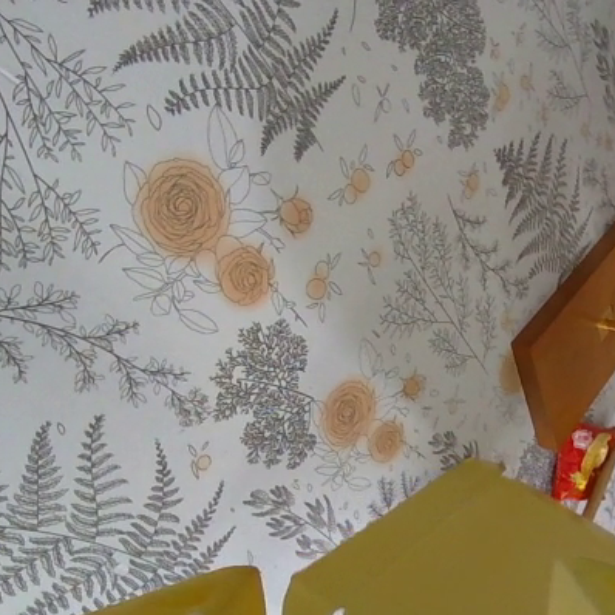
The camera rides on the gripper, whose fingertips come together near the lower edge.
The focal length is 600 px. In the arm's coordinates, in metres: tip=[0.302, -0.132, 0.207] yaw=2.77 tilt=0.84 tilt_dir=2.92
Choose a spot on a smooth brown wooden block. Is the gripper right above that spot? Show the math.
Smooth brown wooden block: pixel (567, 356)
Spot straight below the gripper: (11, 355)
Error right in the image ≈ 0.377 m
Error up in the image ≈ -0.090 m
Image right, in the arm's axes = (cos(yaw), sin(yaw)) = (cos(2.77), sin(2.77)) = (-0.932, 0.363)
Image up, in the arm's axes = (-sin(yaw), cos(yaw)) = (-0.363, -0.932)
Move = error right × image right + error up × image up = 0.377 × (-0.932, 0.363) + (-0.090) × (-0.363, -0.932) = (-0.319, 0.221) m
New position = tip + move = (0.302, -0.132) + (-0.319, 0.221) = (-0.017, 0.089) m
Length of the move = √((-0.319)² + 0.221²) = 0.388 m
Lined up (within 0.02 m)? 0.388 ≥ 0.02, so no
